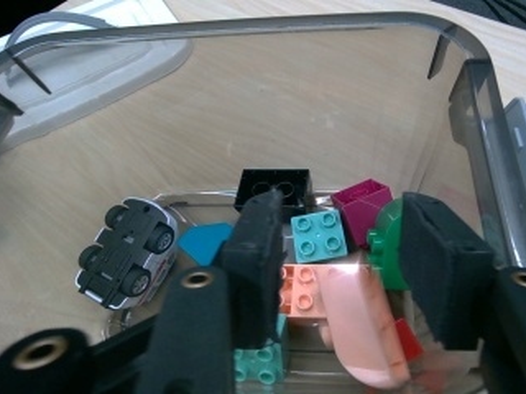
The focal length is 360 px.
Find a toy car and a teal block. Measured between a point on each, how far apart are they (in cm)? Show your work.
Toy car: at (127, 250), depth ≈ 21.3 cm
Teal block: at (321, 235), depth ≈ 22.2 cm
Offset across the image ≈ 11.7 cm
Depth offset = 22.2 - 21.3 = 0.9 cm
Total distance = √(offset across the image² + depth offset²) = √(11.7² + 0.9²) = 11.7 cm
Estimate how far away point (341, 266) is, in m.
0.206
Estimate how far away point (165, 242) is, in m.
0.218
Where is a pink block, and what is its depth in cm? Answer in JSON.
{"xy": [304, 291], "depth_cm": 20.4}
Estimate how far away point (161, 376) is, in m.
0.048
